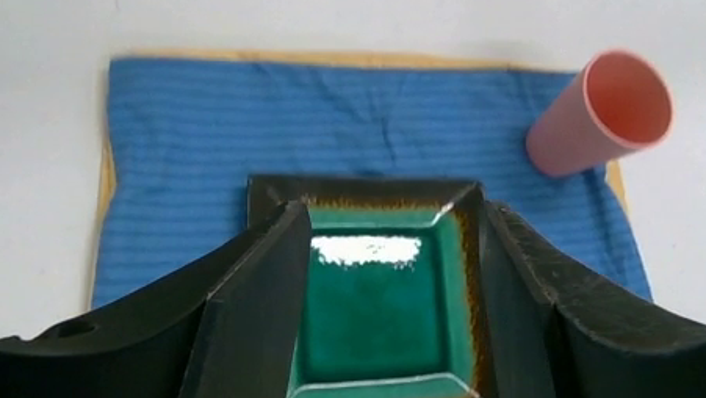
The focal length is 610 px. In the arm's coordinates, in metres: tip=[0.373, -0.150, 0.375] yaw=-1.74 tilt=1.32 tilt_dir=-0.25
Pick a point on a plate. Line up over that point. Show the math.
Plate: at (363, 190)
Spot straight below the gripper: (266, 351)
Error right in the picture ~ 0.067 m
Error up in the picture ~ 0.130 m
Picture right, in the arm's axes = (cos(yaw), sin(yaw)) = (cos(-1.74), sin(-1.74)) = (-0.168, -0.986)
Picture up, in the arm's axes = (-sin(yaw), cos(yaw)) = (0.986, -0.168)
Move = error right * picture right + error up * picture up = 0.067 * (-0.168, -0.986) + 0.130 * (0.986, -0.168) = (0.117, -0.088) m
Target = tip + move = (0.373, -0.150) + (0.117, -0.088) = (0.490, -0.238) m
Distance to move = sqrt(0.117**2 + (-0.088)**2) = 0.146 m
Lined up already (within 0.02 m)? 0.146 >= 0.02, so no
